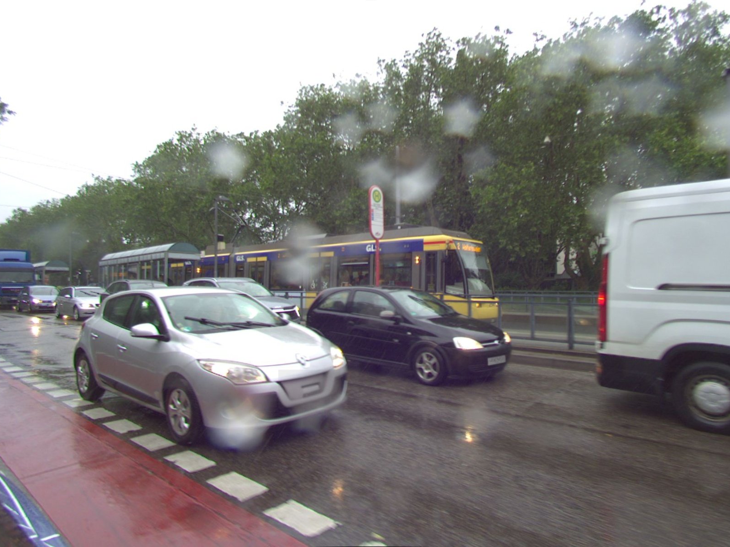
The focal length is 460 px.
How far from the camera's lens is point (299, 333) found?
5.23 m

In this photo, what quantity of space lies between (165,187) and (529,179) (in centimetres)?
4025

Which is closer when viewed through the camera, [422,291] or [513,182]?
[422,291]

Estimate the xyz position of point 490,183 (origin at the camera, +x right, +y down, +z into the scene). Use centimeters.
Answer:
(832, -578, 2994)

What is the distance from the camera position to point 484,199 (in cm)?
2993

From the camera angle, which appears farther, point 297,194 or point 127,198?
point 127,198

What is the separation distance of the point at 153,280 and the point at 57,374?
1297cm

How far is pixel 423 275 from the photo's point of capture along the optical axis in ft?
46.4

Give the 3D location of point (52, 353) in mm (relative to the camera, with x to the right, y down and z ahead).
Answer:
(-7281, 1823, 10774)

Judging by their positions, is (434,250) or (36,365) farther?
(434,250)

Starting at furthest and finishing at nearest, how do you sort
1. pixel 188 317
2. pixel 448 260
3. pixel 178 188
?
pixel 178 188
pixel 448 260
pixel 188 317

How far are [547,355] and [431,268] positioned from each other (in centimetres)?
608

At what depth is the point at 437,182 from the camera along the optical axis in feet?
145

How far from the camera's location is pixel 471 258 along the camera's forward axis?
593 inches

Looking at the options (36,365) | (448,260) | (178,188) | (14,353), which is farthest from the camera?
(178,188)

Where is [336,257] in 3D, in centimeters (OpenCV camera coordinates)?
(-100, -57, 1673)

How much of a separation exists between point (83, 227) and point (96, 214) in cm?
327

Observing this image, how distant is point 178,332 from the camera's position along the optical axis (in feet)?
15.5

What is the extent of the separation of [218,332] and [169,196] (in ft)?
181

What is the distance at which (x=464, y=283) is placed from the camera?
1577 cm

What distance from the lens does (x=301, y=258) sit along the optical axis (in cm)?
1810

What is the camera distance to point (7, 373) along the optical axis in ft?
27.7

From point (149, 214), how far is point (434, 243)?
50.6 m
